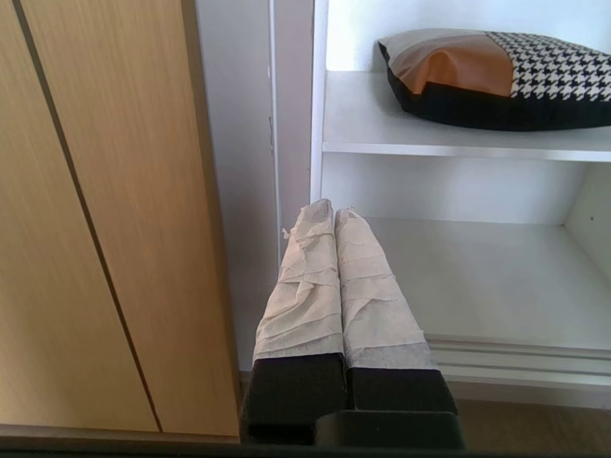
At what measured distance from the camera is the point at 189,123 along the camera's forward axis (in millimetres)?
413

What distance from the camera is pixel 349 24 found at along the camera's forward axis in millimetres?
1014

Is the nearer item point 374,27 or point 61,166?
point 61,166

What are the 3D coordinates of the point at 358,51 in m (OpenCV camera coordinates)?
(0.131, -0.447, 1.045)

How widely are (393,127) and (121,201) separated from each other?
1.648 feet

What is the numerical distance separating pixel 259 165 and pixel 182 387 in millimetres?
391

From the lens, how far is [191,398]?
2.282ft

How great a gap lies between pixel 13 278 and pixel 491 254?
1122mm

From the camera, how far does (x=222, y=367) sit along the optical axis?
635 millimetres

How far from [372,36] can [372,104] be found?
0.27 metres

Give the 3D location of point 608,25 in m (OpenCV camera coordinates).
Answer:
(0.705, -0.477, 0.988)

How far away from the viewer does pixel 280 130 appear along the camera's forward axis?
57.9 cm

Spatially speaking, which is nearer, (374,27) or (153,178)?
(153,178)

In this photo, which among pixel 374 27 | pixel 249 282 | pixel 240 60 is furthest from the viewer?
pixel 374 27

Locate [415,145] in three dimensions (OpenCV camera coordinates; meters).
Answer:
(0.187, -0.143, 0.713)

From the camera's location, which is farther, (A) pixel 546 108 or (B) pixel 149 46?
(A) pixel 546 108

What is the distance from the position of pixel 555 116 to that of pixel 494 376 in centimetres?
53.9

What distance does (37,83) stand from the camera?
1.272 ft

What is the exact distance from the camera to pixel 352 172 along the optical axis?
1.24 meters

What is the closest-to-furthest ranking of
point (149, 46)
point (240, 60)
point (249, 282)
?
point (149, 46), point (240, 60), point (249, 282)

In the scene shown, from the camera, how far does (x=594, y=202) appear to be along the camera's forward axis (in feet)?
3.61

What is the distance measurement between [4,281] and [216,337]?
29.0 cm

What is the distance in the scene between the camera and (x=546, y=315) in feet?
3.29
